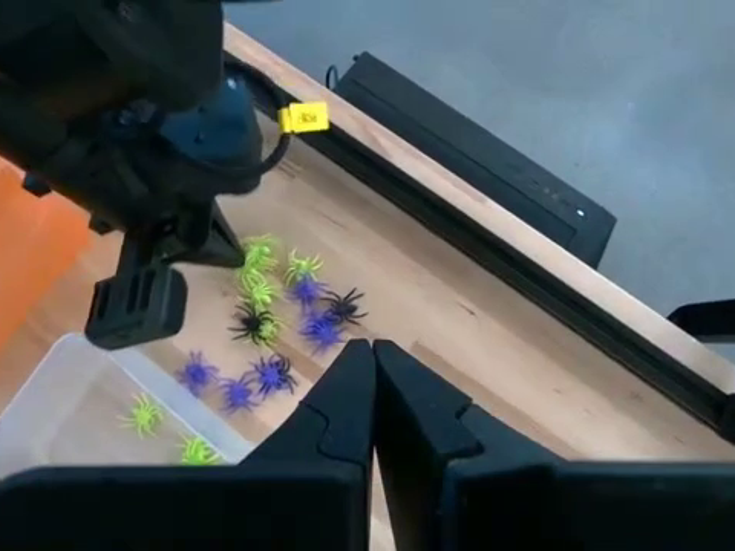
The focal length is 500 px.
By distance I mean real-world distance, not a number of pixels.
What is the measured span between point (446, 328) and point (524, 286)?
6.0 centimetres

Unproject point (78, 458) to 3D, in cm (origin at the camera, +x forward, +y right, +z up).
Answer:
(35.3, -21.6, -13.7)

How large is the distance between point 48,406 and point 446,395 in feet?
1.18

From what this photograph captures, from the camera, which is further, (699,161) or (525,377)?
(699,161)

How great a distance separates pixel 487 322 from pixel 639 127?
1122 millimetres

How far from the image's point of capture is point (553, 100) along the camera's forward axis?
1.26m

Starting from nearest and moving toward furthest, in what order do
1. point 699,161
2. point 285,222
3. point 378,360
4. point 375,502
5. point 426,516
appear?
1. point 426,516
2. point 378,360
3. point 375,502
4. point 285,222
5. point 699,161

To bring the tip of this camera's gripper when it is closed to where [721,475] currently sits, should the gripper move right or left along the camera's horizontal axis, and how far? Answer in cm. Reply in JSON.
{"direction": "right", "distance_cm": 2.3}

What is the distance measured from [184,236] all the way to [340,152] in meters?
0.15

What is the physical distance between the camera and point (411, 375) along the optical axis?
85mm

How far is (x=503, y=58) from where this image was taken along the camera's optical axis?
128.9cm

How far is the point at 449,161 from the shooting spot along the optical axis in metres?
0.73

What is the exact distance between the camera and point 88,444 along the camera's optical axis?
35.4 centimetres

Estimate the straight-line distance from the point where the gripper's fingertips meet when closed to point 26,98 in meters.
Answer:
0.18

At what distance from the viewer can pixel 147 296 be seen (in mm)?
243

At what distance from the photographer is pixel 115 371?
14.23 inches

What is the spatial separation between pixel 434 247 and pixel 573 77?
3.677 ft

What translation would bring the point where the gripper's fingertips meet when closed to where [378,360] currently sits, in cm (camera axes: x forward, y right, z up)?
(-1.7, 0.0, 0.3)

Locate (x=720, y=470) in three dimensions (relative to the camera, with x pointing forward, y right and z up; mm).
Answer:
(37, 25, -14)

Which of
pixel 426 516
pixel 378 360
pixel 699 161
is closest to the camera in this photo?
pixel 426 516

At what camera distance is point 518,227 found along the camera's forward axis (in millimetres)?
357

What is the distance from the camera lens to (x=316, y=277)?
0.36m

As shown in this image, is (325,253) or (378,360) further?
(325,253)

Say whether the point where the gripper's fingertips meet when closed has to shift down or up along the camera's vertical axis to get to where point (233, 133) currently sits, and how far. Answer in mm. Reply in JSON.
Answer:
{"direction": "up", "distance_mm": 88}

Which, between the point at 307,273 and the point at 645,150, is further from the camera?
the point at 645,150

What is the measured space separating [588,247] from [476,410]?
68.6cm

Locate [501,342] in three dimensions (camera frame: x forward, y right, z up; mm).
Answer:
(353, 92, -46)
